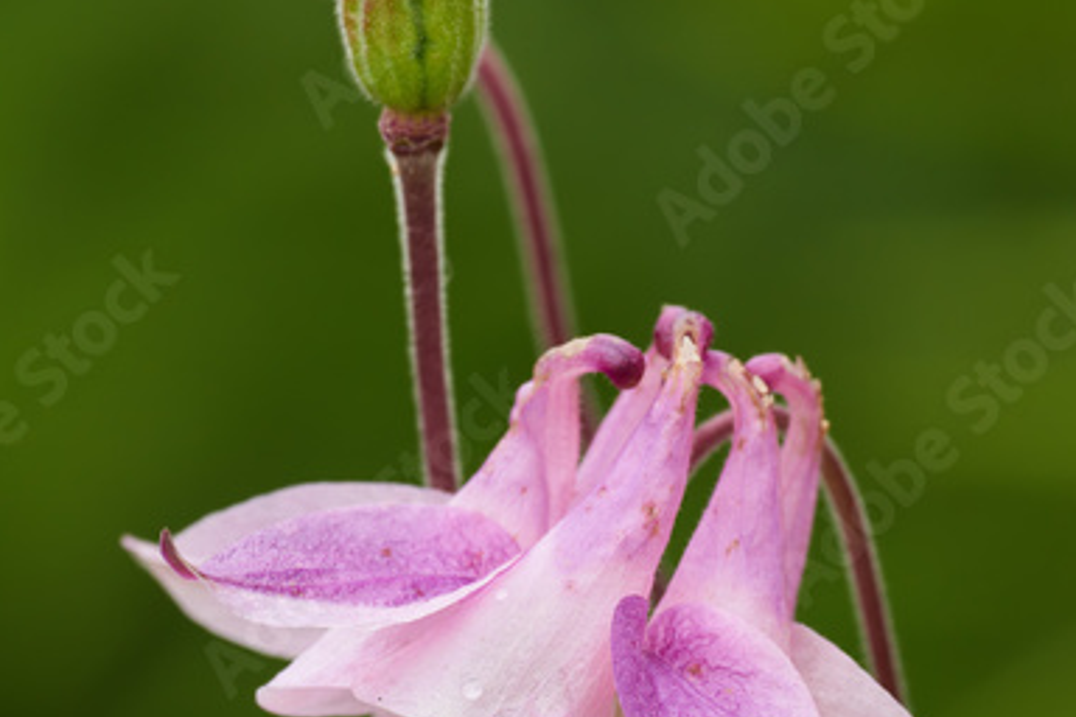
As far as I can tell, the pale pink petal at (539, 623) is 8.1 inches from the camera.
